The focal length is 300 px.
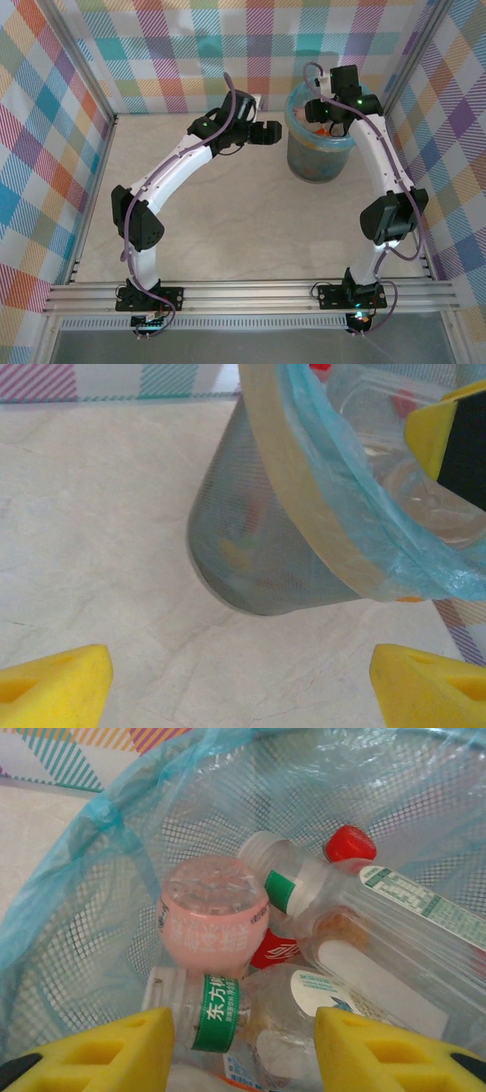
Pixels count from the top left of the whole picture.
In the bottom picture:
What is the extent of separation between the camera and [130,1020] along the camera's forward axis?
8.1cm

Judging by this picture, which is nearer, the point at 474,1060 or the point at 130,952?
the point at 474,1060

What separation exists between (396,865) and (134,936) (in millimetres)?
166

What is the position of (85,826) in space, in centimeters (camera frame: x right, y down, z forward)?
(-6.0, -3.3, 11.5)

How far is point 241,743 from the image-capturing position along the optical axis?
0.420 ft

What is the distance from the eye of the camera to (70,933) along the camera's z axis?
116 millimetres

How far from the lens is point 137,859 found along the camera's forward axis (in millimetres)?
134

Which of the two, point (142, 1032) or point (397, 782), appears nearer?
point (142, 1032)

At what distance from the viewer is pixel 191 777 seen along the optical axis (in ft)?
0.419

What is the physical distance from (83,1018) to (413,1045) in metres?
0.122

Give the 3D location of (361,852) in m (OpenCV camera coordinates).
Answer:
(0.076, -0.036, 0.186)

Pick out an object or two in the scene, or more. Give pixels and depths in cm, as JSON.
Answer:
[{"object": "red cap", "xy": [350, 843], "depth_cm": 18.6}]

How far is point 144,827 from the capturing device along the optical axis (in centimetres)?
12.8

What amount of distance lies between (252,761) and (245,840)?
5.5 cm

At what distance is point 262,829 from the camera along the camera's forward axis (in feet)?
0.618

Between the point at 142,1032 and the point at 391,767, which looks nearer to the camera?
the point at 142,1032

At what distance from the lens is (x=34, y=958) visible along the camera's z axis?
104 millimetres

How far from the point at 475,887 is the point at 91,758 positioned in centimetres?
48.5
